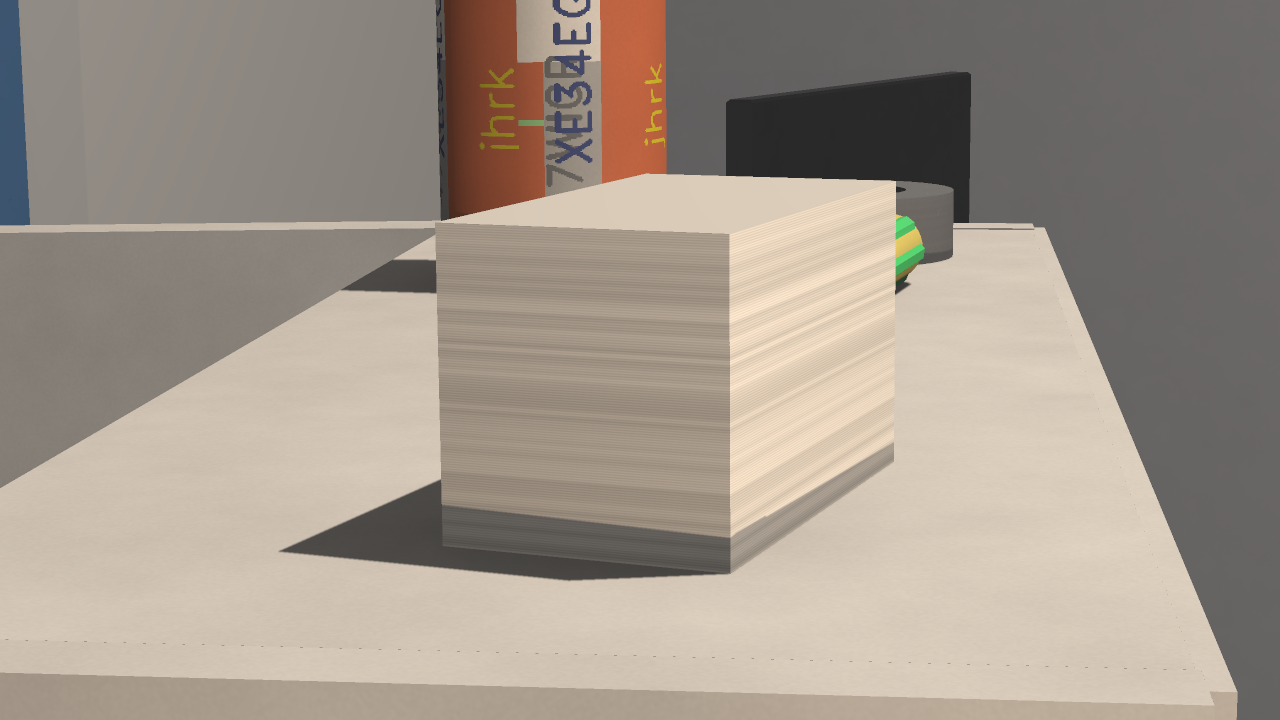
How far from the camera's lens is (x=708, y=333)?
0.338 metres

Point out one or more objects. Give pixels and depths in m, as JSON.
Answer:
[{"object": "block", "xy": [664, 365], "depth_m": 0.342}]

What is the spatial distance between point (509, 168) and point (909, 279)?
4.47 inches

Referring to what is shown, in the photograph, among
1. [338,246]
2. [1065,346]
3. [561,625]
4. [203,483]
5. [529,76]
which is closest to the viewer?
[561,625]

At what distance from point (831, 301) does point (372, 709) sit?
11.9 cm

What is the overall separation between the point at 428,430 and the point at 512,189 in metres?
0.179

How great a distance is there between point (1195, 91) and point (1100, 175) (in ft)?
0.633

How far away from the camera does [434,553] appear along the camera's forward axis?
35.6 cm

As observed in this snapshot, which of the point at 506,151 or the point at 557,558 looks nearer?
the point at 557,558

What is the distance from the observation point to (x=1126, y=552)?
0.353 metres

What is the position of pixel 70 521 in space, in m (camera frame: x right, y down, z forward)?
(-0.090, 0.026, 0.379)

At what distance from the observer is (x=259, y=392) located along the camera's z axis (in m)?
0.489

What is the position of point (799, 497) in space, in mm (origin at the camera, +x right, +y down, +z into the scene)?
(25, 21, 370)

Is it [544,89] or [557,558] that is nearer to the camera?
[557,558]

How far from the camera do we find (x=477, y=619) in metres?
0.321

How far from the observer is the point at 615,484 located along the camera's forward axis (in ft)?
1.141

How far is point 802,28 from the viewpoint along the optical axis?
12.561 feet

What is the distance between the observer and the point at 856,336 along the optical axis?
393mm
